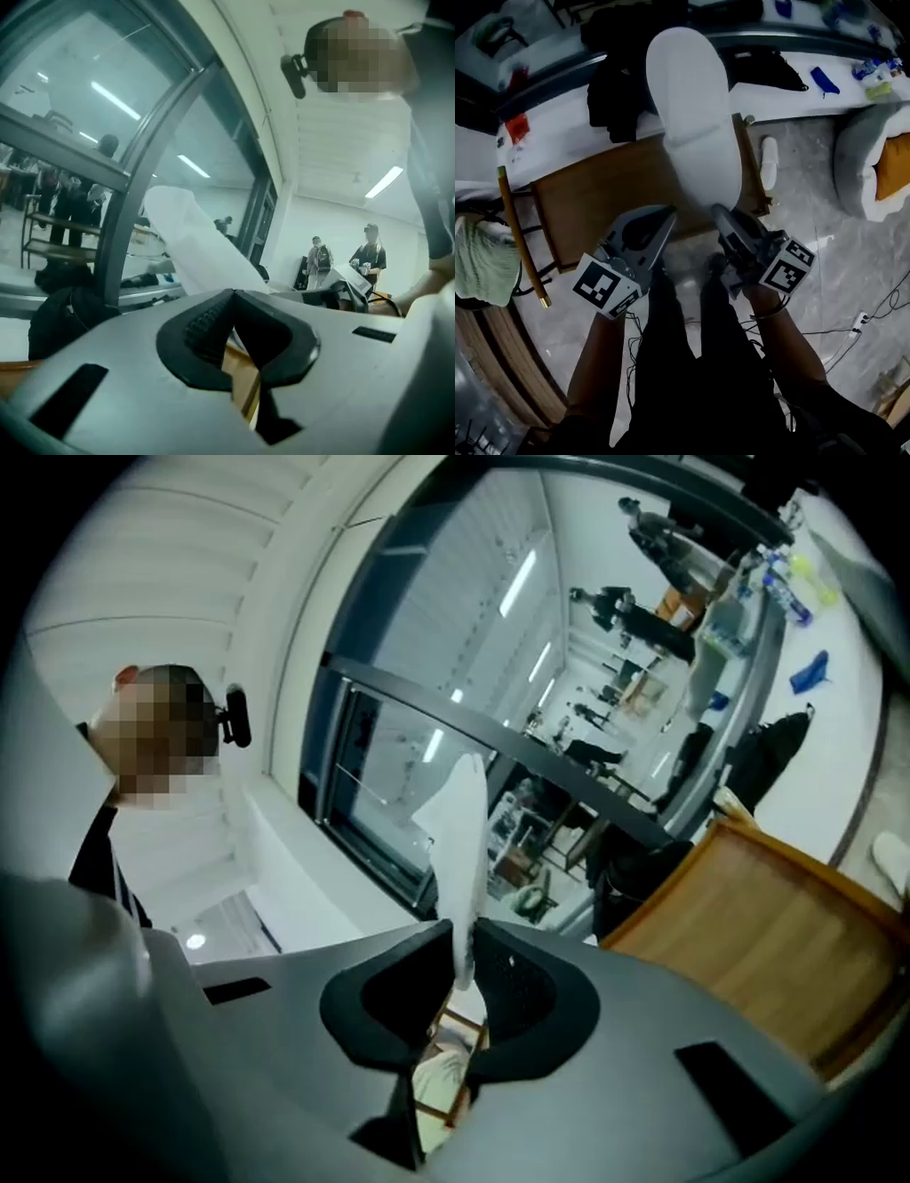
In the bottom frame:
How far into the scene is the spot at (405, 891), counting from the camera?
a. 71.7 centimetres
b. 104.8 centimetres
b.
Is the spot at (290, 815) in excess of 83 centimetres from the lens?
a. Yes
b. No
a.
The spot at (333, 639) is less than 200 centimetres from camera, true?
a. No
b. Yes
b.
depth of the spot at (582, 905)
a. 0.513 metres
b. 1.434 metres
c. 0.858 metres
c.
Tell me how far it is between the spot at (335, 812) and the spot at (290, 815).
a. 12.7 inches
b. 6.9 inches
a.
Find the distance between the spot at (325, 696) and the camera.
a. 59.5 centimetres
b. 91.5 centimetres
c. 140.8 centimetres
b.
